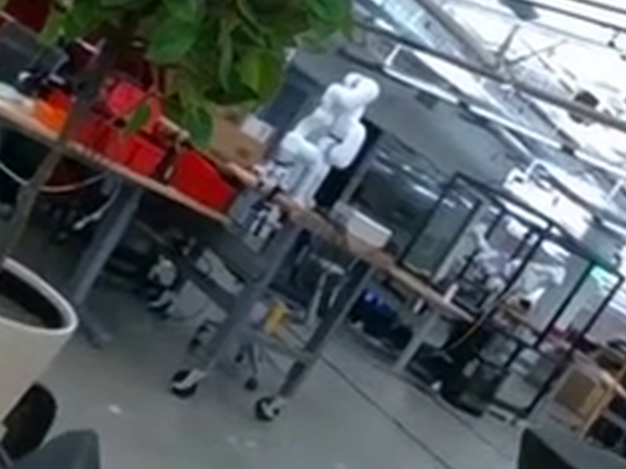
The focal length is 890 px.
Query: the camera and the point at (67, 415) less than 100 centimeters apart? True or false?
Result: False
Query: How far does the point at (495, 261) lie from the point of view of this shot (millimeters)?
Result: 5579 millimeters
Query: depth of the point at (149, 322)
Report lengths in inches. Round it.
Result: 181 inches
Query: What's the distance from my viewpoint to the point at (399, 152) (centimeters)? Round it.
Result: 546 centimeters
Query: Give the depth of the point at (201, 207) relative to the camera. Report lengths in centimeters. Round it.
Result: 394 centimeters
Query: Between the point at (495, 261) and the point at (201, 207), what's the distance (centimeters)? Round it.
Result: 231 centimeters
